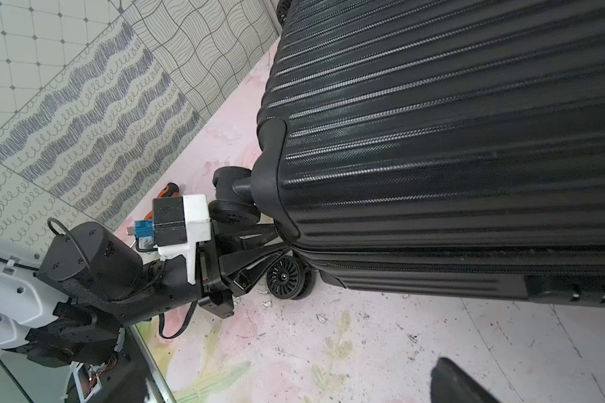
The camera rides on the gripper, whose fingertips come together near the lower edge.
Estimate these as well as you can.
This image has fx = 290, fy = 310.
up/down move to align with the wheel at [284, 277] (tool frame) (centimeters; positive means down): 16.3
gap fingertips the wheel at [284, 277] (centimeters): 30.5
